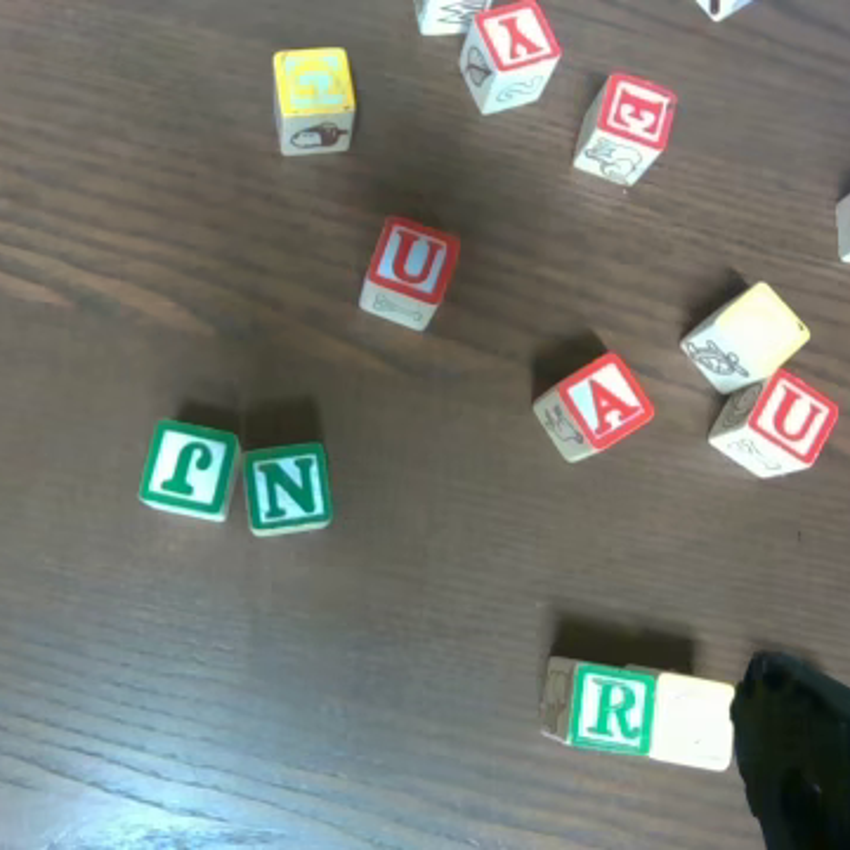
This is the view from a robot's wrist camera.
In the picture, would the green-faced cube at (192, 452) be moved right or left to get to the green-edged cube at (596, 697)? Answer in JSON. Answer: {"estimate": "right"}
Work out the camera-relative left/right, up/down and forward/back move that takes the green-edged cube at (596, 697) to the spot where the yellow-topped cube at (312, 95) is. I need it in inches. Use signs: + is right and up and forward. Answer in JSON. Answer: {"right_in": -4.0, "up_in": 9.0, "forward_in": 1.5}
